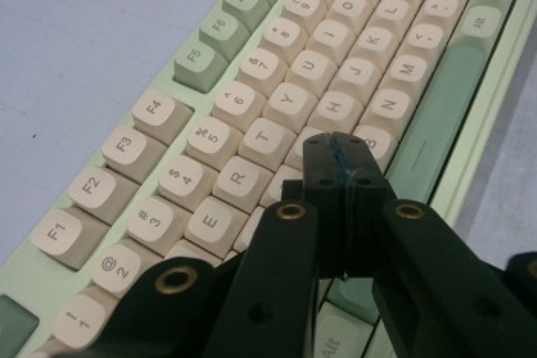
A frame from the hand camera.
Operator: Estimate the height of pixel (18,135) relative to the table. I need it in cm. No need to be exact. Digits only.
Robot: 0
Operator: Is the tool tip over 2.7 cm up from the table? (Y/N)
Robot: Y
